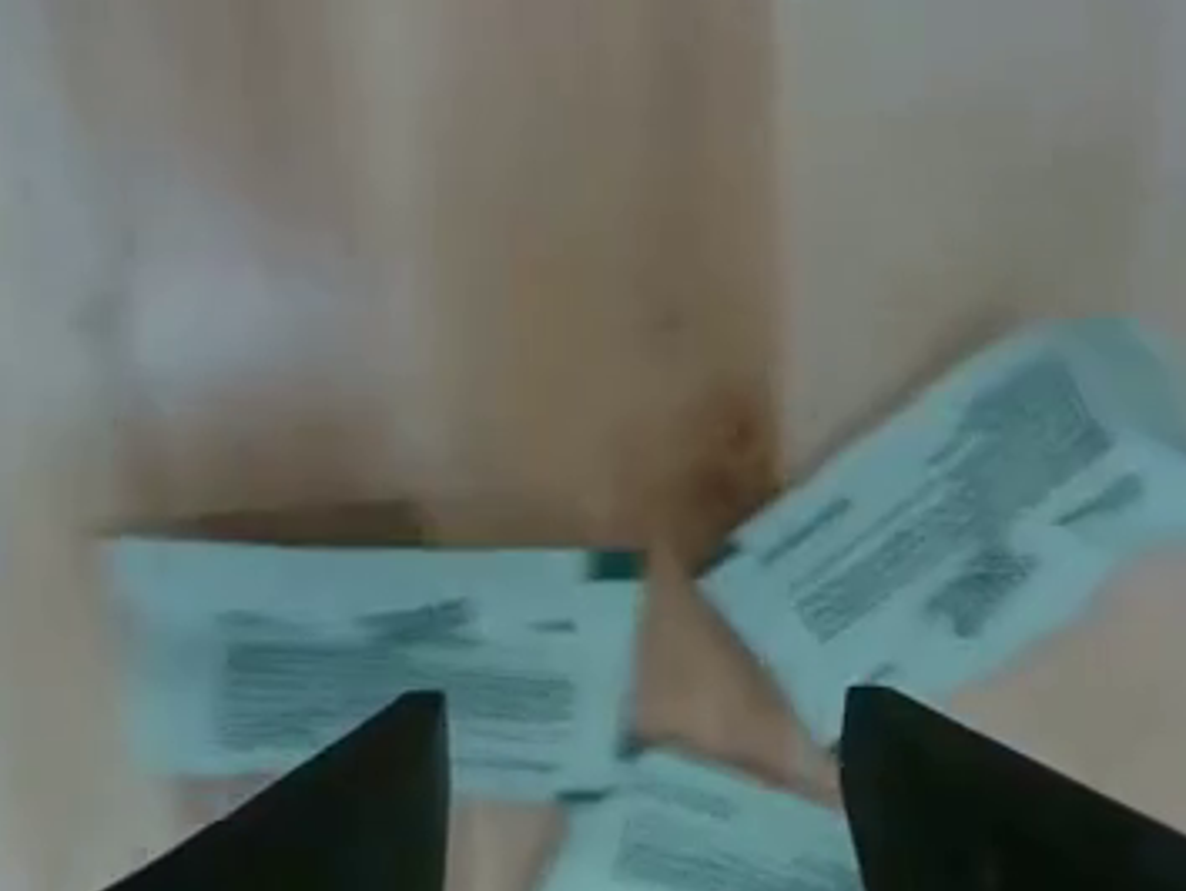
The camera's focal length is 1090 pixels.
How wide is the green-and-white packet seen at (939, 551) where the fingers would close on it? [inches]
1.3 inches.
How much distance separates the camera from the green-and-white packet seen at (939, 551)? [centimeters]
12.9 centimeters.
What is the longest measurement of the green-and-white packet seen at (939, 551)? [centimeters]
5.9 centimeters.
